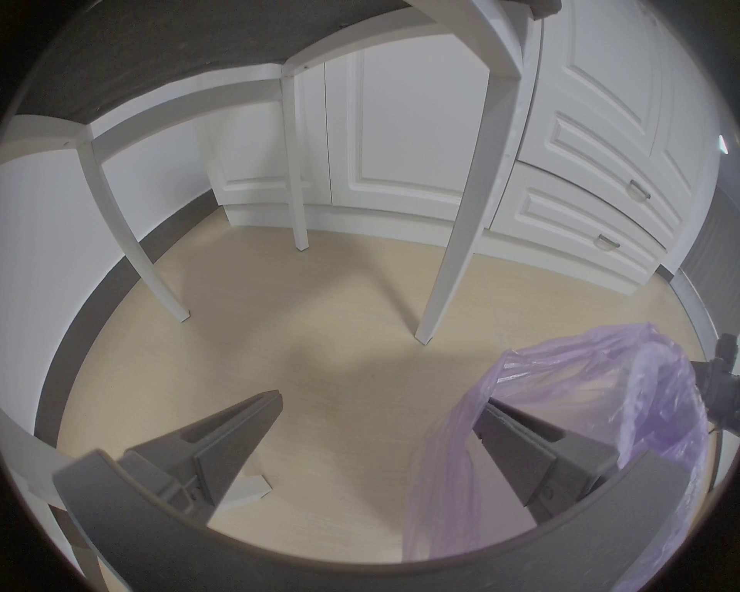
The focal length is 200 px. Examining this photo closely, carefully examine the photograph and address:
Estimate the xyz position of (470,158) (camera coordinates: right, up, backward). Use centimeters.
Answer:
(20.9, 28.7, -33.7)

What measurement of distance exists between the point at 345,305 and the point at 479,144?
0.320 m

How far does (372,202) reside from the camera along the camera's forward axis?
0.455 meters

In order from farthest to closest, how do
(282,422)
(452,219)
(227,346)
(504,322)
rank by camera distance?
(452,219), (504,322), (227,346), (282,422)

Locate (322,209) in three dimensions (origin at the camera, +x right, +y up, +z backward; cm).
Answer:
(-12.9, 23.5, -50.4)

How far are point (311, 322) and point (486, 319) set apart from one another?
33.9cm

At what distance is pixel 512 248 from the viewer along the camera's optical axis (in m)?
0.471

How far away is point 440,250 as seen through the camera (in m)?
0.517

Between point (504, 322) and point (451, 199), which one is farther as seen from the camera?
point (451, 199)

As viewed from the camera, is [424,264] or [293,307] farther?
[424,264]

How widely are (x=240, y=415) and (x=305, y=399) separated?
22.6 centimetres

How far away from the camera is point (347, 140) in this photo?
35.5 centimetres

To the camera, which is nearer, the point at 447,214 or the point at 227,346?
the point at 227,346

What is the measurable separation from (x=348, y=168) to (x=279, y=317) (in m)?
0.353

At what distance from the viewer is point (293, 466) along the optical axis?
0.196 m

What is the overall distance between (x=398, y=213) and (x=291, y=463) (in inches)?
21.10

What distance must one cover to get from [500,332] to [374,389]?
269 mm

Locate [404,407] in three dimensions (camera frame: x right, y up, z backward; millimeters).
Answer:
(49, -156, -257)

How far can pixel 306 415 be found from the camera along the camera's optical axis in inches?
9.62

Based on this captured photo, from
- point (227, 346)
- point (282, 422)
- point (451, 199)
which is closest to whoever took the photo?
point (282, 422)

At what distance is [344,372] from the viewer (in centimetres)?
28.9

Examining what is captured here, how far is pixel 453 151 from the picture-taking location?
0.335 meters

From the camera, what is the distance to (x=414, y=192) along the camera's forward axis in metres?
0.423
